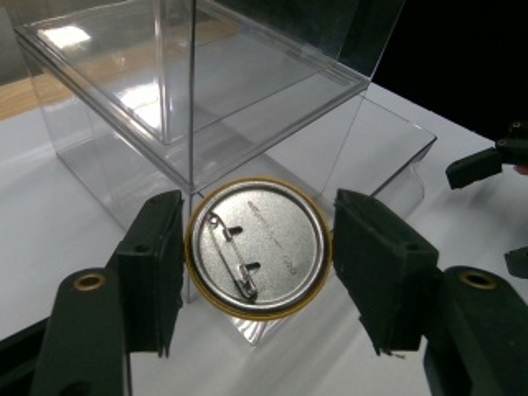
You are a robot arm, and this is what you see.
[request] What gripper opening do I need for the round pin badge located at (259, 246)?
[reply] 35 millimetres
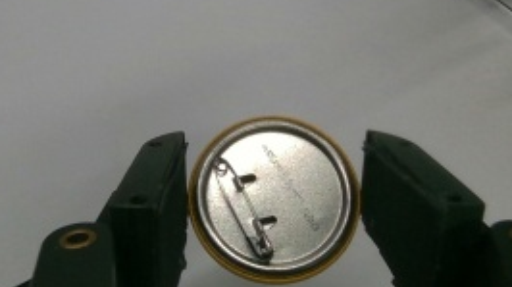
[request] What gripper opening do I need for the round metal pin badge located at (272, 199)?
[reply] 36 millimetres
